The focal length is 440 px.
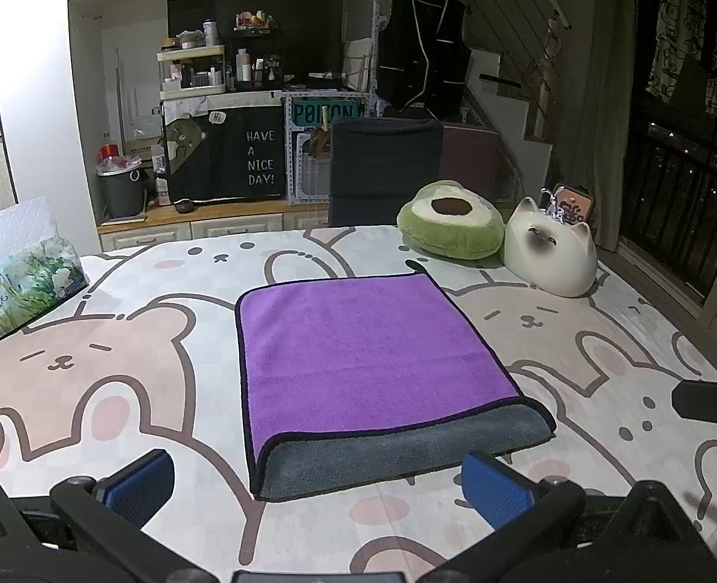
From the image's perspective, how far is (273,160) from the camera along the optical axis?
2.192 m

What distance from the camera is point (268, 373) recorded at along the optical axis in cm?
44.7

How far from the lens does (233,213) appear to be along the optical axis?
2203 mm

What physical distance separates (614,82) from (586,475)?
10.276ft

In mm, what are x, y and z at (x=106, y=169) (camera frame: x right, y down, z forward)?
(-1288, -686, 1953)

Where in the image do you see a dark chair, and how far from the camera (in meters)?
(386, 171), 1.406 meters

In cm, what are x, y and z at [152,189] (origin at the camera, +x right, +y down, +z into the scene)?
(-113.3, -60.7, 221.8)

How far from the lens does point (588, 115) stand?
271.3 cm

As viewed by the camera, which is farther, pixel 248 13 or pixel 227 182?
pixel 227 182

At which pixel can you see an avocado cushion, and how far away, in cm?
(451, 221), 67.6 cm

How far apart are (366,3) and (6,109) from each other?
186.6cm

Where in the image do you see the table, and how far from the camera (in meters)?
(85, 370), 0.432 meters

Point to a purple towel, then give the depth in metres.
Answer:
[366,352], 0.492 metres

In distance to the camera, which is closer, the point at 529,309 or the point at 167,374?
the point at 167,374

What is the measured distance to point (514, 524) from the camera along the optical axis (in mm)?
73

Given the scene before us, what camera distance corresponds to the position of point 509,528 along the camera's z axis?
0.071m

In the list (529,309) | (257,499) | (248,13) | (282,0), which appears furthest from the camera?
(282,0)

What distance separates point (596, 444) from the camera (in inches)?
15.77

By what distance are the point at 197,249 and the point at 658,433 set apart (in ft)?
2.407

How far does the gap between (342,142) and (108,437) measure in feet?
3.718

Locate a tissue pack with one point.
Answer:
(21, 276)

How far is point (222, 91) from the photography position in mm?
1963
